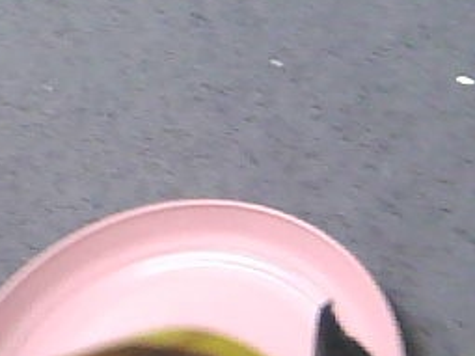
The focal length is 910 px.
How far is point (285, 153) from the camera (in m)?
0.486
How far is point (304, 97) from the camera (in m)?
0.513
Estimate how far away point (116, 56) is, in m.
0.588
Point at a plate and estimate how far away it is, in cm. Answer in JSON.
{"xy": [243, 271], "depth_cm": 42.9}
